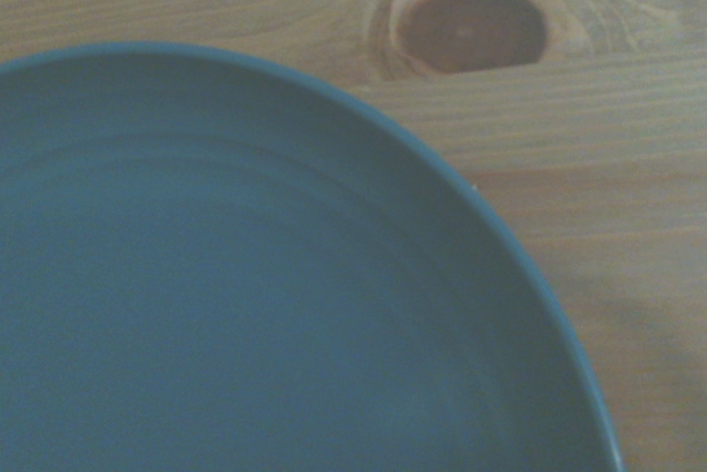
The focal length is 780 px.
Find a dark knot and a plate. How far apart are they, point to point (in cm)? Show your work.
Dark knot: at (469, 30), depth ≈ 16.6 cm
Plate: at (200, 304), depth ≈ 16.3 cm
Difference in the image plane ≈ 8.0 cm
Depth difference = 16.6 - 16.3 = 0.3 cm
Straight-line distance = √(difference in the image plane² + depth difference²) = √(8.0² + 0.3²) = 8.0 cm
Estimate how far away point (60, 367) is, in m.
0.17
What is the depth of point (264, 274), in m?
0.16
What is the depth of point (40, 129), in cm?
17.0
